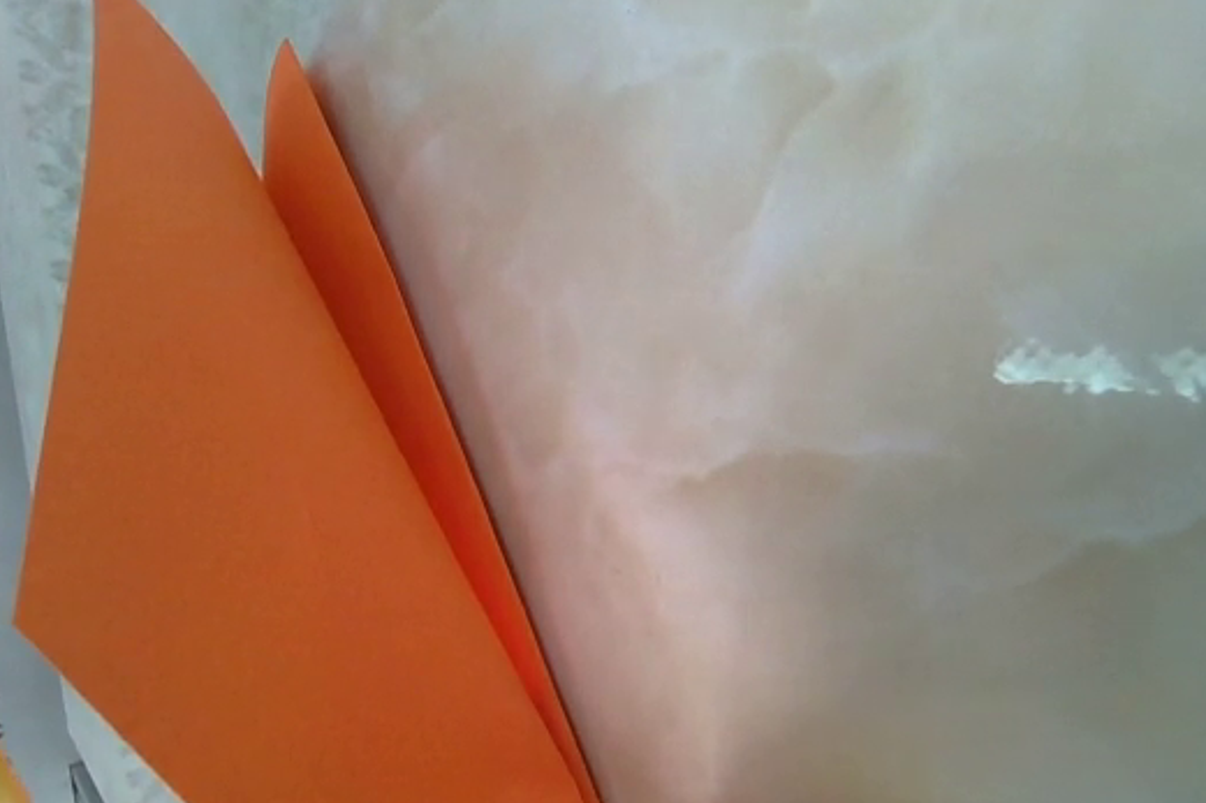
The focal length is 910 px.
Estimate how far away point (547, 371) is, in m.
0.105
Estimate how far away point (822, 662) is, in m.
0.079
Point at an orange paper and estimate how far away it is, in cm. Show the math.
Pixel: (244, 584)
Endpoints: (25, 579), (371, 398)
Size in the image = √((371 − 25)² + (579 − 398)²) = 390 px
Physical size ≈ 4.8 cm
Distance from the camera = focal length × physical size ÷ size in the image = 910 × 4.8 ÷ 390 = 11.2 cm
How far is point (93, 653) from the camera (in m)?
0.114
